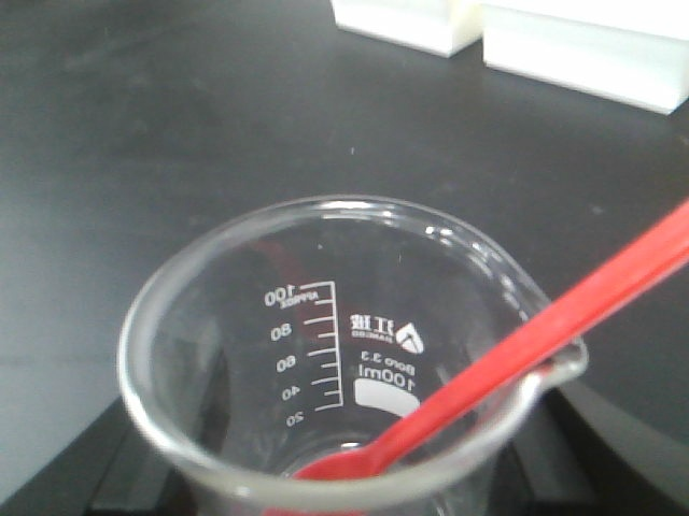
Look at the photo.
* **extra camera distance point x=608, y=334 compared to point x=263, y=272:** 10 cm
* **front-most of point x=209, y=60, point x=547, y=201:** point x=547, y=201
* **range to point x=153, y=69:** 47 cm
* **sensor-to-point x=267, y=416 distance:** 13 cm
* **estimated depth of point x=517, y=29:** 34 cm
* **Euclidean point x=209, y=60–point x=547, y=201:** 33 cm
